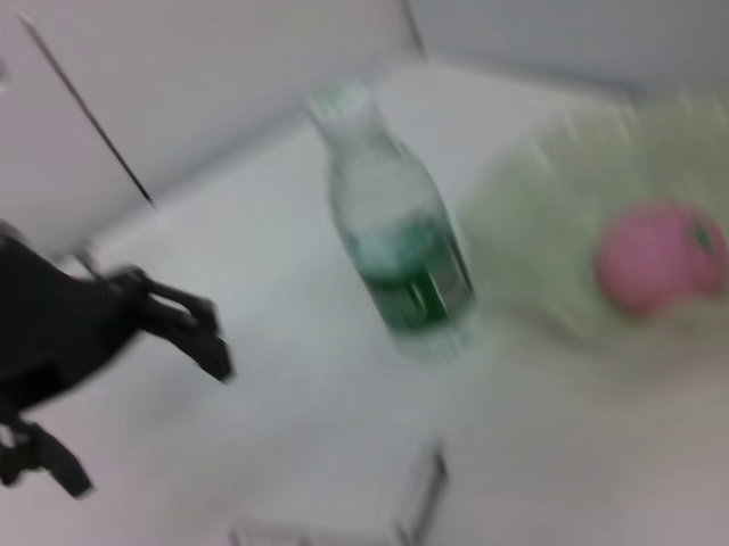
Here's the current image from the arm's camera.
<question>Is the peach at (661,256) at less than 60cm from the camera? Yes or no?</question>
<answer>yes</answer>
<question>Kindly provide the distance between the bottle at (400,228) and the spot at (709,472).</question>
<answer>17.9cm</answer>
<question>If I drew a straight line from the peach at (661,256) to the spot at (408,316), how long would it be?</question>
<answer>13.4cm</answer>
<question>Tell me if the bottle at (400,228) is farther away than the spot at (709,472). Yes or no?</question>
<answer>yes</answer>
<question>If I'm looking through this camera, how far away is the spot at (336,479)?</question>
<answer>37.5cm</answer>
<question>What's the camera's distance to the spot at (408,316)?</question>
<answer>38.7cm</answer>
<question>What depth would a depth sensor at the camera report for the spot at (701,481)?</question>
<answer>30.3cm</answer>
